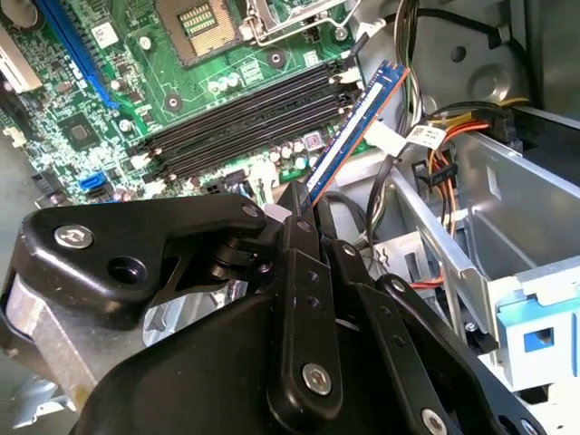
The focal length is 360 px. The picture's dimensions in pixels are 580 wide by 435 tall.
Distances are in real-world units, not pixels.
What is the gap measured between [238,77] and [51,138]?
14.1cm

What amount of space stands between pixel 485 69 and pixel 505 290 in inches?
6.86

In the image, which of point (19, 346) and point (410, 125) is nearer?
point (19, 346)

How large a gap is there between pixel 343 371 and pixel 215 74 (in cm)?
21.0

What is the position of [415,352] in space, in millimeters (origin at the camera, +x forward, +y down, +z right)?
(82, 31, 29)

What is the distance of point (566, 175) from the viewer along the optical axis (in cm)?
15.2

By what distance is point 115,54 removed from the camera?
0.227m

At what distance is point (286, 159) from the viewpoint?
25.8 cm

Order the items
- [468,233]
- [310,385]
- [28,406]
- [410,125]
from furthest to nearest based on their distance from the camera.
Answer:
[468,233]
[410,125]
[28,406]
[310,385]

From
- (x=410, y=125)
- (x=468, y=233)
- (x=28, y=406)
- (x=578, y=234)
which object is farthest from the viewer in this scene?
(x=468, y=233)

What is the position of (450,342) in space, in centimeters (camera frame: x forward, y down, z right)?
(9.9, 3.5, 4.5)

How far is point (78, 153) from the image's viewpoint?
0.844 feet

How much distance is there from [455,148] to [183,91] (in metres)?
0.190

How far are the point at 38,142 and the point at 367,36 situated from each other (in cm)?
23.6

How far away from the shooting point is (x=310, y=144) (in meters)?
0.247

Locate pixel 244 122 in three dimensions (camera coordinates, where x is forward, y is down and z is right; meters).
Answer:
(0.244, -0.064, -0.030)

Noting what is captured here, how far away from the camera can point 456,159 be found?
0.252 metres

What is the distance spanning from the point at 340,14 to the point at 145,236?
0.592 ft

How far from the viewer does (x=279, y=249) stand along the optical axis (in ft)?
0.360

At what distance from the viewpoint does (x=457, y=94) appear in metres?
0.249

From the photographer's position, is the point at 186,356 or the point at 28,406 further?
the point at 28,406

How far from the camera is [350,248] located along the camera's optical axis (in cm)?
13.2
